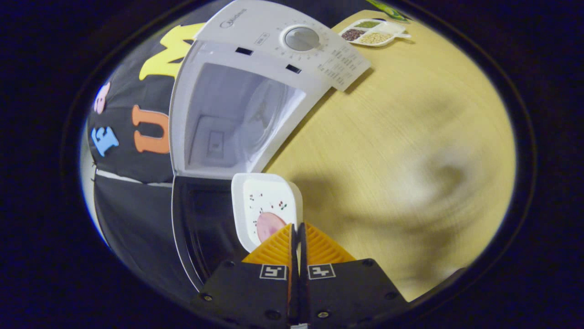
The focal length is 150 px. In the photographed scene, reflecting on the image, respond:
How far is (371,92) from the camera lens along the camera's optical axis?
0.133m

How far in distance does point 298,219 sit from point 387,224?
0.324ft

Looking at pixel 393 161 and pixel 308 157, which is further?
pixel 308 157

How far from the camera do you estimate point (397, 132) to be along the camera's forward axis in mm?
114

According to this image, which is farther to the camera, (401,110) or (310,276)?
(401,110)

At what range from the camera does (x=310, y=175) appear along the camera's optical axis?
0.219m

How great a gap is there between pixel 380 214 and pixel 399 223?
2.6 centimetres

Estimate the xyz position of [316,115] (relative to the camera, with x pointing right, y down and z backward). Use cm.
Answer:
(3.6, -9.0, -20.9)

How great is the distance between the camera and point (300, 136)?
23.8 centimetres

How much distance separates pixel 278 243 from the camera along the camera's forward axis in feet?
0.330

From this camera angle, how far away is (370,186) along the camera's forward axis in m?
0.144

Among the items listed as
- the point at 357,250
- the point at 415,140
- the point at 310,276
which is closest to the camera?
the point at 310,276

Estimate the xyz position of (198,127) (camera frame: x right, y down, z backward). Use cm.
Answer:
(-27.1, -13.2, -34.0)

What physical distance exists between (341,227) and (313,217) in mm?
52

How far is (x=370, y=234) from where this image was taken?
0.137 meters

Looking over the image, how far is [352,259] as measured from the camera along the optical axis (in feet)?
0.244

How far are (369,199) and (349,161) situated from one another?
0.057 metres

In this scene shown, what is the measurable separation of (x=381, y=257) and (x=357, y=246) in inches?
1.50

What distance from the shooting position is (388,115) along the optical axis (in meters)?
0.121

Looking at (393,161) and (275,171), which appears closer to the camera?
(393,161)

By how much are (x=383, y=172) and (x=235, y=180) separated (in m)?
0.209

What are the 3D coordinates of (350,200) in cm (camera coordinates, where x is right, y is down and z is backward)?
(6.9, 4.5, -16.3)

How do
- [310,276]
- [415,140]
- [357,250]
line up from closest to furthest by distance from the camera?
[310,276]
[415,140]
[357,250]
